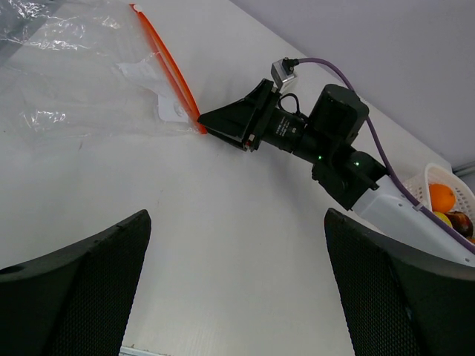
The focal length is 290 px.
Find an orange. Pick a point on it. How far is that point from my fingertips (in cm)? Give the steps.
Where the fingertips would meet: at (236, 214), depth ≈ 14.9 cm
Orange: at (442, 196), depth ≈ 70.8 cm
Ahead = object depth - fingertip depth = 70.8 - 14.9 = 55.9 cm
Right of the fingertips ≈ 50.2 cm
Down from the fingertips ≈ 2.3 cm
Straight-line distance = √(ahead² + right² + down²) = √(55.9² + 50.2² + 2.3²) = 75.2 cm
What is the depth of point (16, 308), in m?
0.060
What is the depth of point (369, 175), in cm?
38.8
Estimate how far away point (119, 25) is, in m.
0.478
